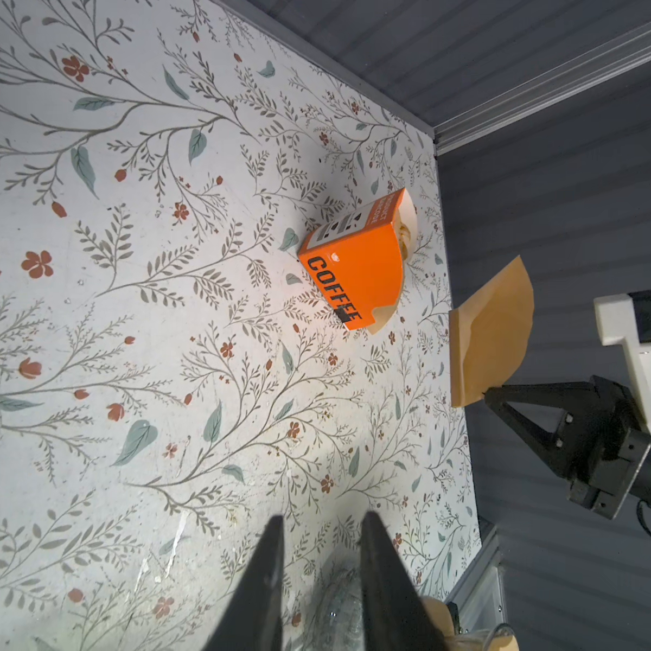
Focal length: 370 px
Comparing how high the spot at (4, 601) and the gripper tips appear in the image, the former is lower.
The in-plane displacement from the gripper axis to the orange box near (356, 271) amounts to 3.9 cm right and 3.2 cm down.
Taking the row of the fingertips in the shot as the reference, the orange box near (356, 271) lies above it.
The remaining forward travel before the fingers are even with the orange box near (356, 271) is 29.0 cm.
